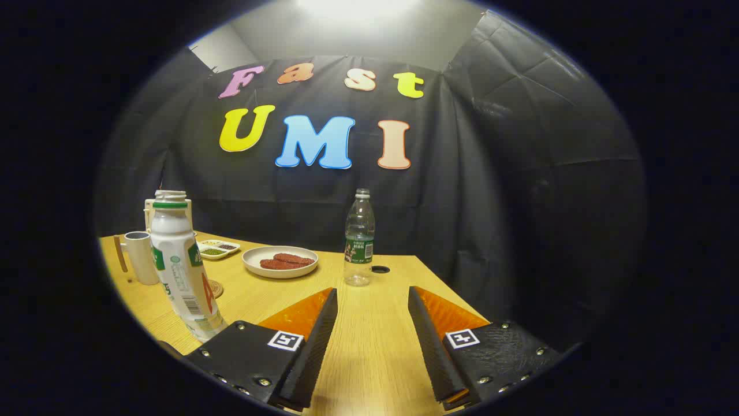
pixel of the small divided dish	(x=218, y=249)
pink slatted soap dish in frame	false
